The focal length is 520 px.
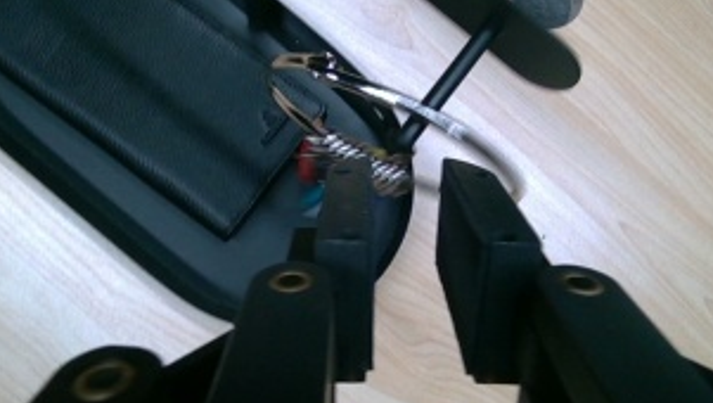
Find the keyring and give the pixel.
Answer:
[361,126]

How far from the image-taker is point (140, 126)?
0.956ft

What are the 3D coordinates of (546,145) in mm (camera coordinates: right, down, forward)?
(120, -35, 324)

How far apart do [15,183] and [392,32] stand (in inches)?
9.23

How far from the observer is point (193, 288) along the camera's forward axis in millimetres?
296

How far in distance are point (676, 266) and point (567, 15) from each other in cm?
17.8

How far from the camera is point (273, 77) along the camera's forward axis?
29.4cm

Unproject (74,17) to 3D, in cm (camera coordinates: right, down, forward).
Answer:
(-16.2, -10.6, 29.3)

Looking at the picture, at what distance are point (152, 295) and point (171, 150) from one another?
83mm

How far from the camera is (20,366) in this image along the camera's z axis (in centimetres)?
28.6

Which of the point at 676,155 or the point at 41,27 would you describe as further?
the point at 676,155

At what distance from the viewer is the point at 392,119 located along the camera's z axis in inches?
11.75

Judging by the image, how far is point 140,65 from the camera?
11.62 inches

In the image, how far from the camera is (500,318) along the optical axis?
8.2cm

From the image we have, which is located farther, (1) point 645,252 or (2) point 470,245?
(1) point 645,252

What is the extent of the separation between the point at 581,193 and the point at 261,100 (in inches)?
8.16

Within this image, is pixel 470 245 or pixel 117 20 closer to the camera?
pixel 470 245

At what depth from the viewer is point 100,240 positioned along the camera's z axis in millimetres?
293
